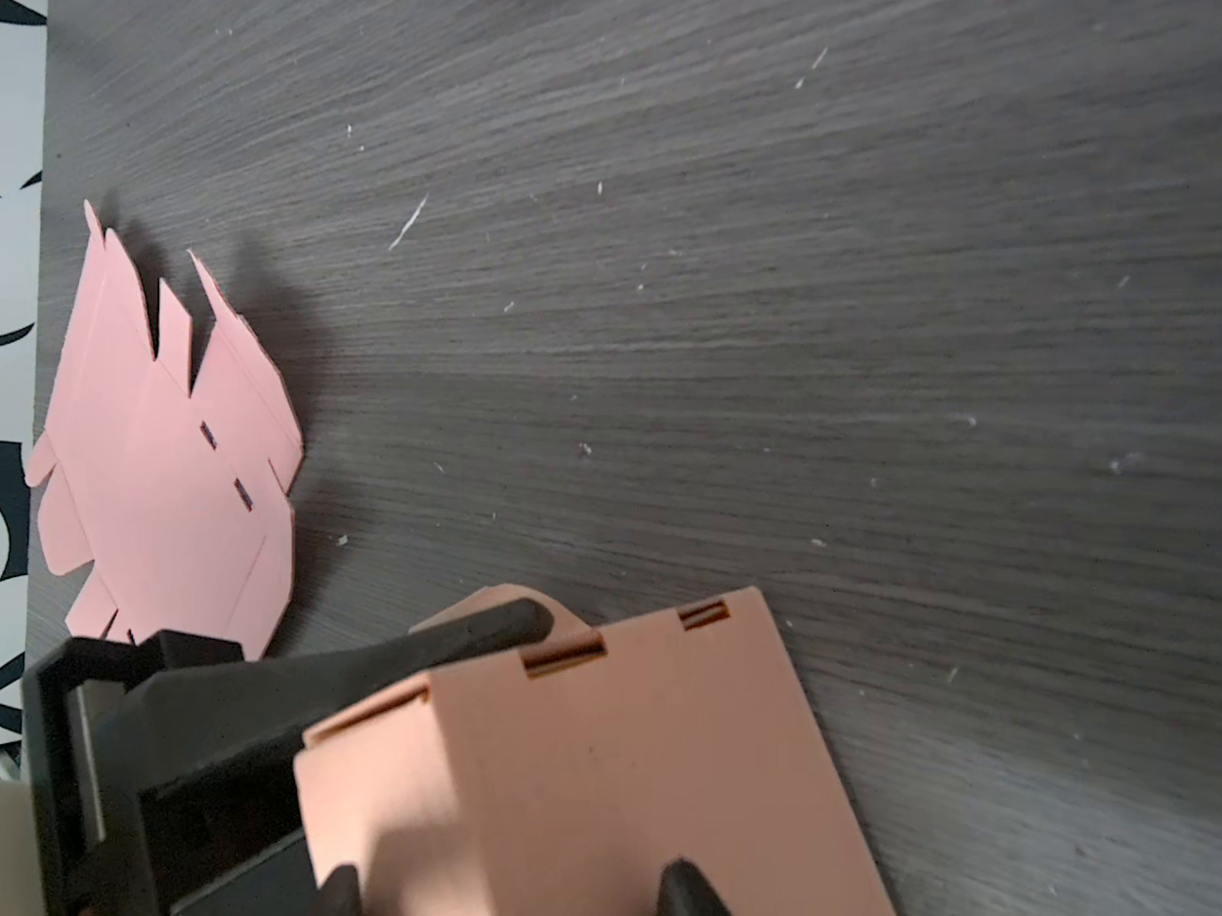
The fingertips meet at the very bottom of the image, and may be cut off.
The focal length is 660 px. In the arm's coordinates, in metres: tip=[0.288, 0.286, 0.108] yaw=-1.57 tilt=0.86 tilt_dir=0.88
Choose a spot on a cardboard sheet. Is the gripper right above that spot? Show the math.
Cardboard sheet: at (170, 456)
Where the gripper would land: (755, 749)
Offset right in the image ≈ -0.314 m
Offset up in the image ≈ 0.095 m
Image right, in the arm's axes = (cos(yaw), sin(yaw)) = (cos(-1.57), sin(-1.57)) = (0.001, -1.000)
Image up, in the arm's axes = (-sin(yaw), cos(yaw)) = (1.000, 0.001)
Move = offset right · image right + offset up · image up = -0.314 · (0.001, -1.000) + 0.095 · (1.000, 0.001) = (0.095, 0.314) m
New position = tip + move = (0.288, 0.286) + (0.095, 0.314) = (0.383, 0.600) m
Distance to move = √(0.095² + 0.314²) = 0.328 m
Lined up (within 0.02 m)? 0.328 ≥ 0.02, so no
